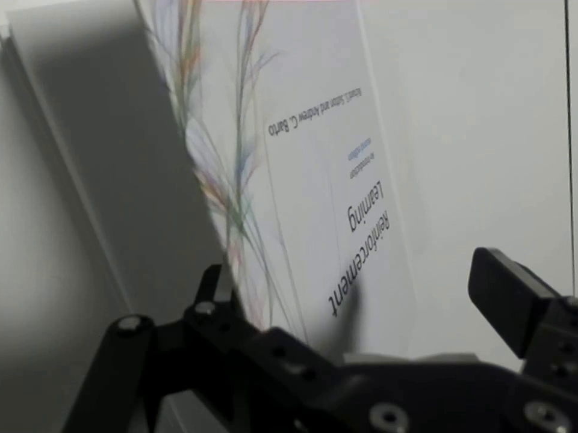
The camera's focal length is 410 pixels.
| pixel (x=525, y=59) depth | 0.390 m |
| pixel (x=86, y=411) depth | 0.077 m |
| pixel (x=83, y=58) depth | 0.173 m |
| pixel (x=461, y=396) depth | 0.081 m |
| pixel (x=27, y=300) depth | 0.203 m |
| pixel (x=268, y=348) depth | 0.090 m |
